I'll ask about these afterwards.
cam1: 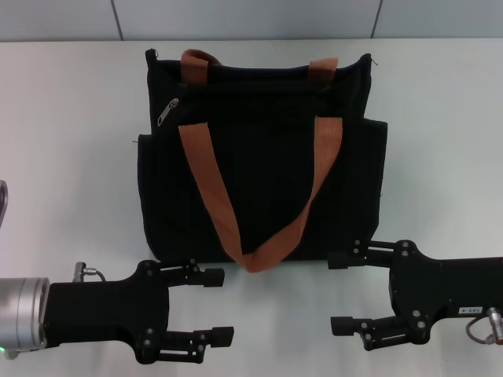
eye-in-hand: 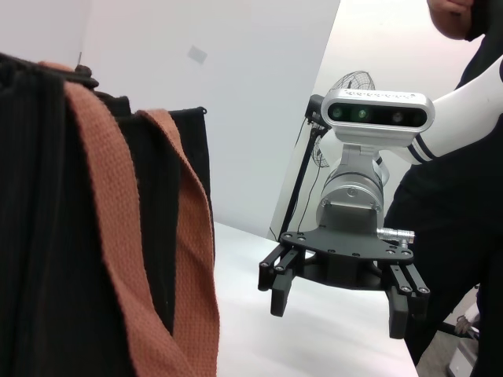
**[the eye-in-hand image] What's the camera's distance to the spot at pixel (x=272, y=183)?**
In camera coordinates, the spot at pixel (x=272, y=183) has a depth of 80.4cm.

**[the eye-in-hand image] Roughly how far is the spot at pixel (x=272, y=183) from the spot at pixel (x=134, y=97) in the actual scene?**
As the crow flies, the spot at pixel (x=272, y=183) to the spot at pixel (x=134, y=97) is 27.0cm.

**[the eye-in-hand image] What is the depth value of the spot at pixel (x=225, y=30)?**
From where the picture was taken, the spot at pixel (x=225, y=30) is about 76.0cm away.

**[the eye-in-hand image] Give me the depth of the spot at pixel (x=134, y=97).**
The spot at pixel (x=134, y=97) appears at a camera distance of 79.2cm.

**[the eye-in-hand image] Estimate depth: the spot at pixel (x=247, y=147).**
The distance between the lens and the spot at pixel (x=247, y=147) is 79.5cm.

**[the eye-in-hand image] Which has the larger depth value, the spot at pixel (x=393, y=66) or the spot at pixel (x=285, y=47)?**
Of the spot at pixel (x=393, y=66) and the spot at pixel (x=285, y=47), the one farther from the camera is the spot at pixel (x=393, y=66).

